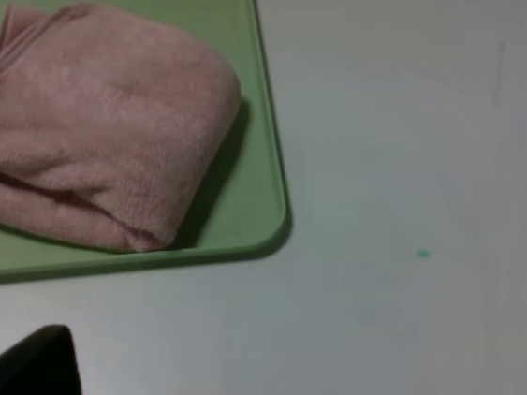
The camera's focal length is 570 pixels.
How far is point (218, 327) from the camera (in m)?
0.378
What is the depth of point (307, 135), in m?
0.465
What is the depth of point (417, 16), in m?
0.542
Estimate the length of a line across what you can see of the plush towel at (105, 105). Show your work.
Real size ≈ 17.9 cm
Edge pixels: (65, 241), (133, 15)
Size in pixels = √((133 − 65)² + (241 − 15)²) = 236 px
